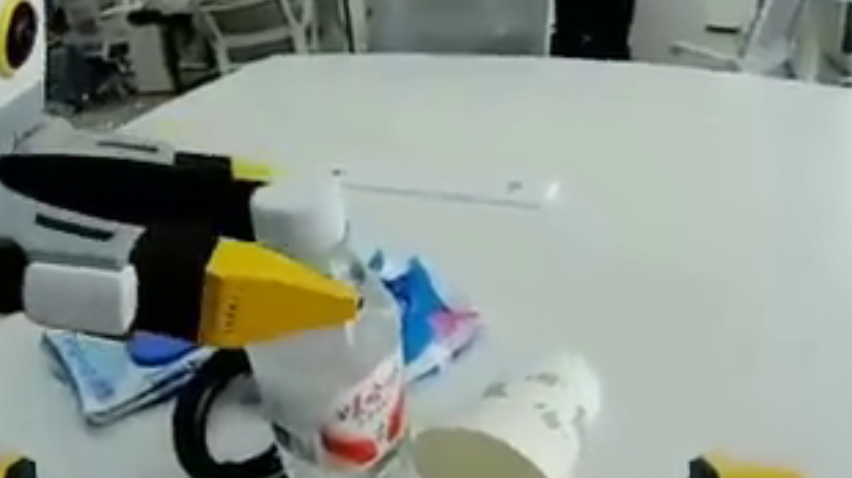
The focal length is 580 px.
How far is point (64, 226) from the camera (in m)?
0.151
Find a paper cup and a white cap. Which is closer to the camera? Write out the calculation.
Paper cup: at (498, 471), depth ≈ 22.7 cm
White cap: at (295, 212), depth ≈ 18.5 cm
Depths: 18.5 < 22.7
Answer: white cap
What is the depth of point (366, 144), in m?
0.747
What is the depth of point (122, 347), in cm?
41.6
